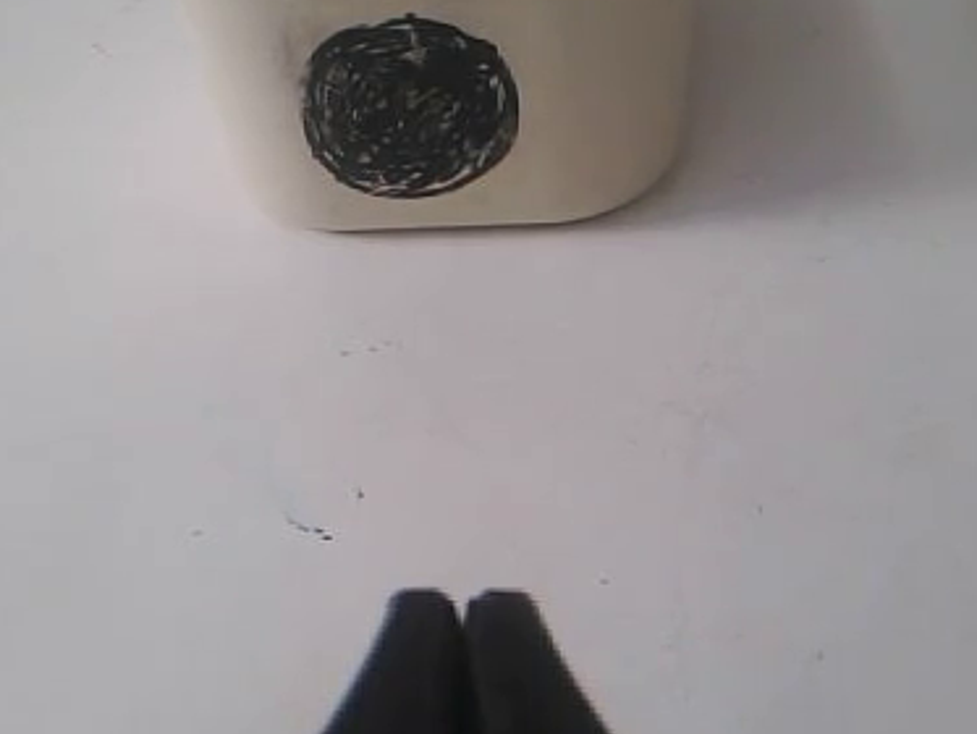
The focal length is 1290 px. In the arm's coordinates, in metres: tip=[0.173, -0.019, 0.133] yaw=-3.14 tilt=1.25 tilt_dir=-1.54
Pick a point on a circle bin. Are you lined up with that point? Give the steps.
Circle bin: pixel (616, 32)
Going straight down, the gripper lands: below the image
Offset right in the image ≈ 0.043 m
Offset up in the image ≈ 0.277 m
Image right, in the arm's axes = (cos(yaw), sin(yaw)) = (cos(-3.14), sin(-3.14)) = (-1.000, -0.002)
Image up, in the arm's axes = (-sin(yaw), cos(yaw)) = (0.002, -1.000)
Move = offset right × image right + offset up × image up = 0.043 × (-1.000, -0.002) + 0.277 × (0.002, -1.000) = (-0.042, -0.277) m
Target = tip + move = (0.173, -0.019) + (-0.042, -0.277) = (0.131, -0.296) m
Distance to move = √((-0.042)² + (-0.277)²) = 0.280 m
Lined up (within 0.02 m)? 0.280 ≥ 0.02, so no
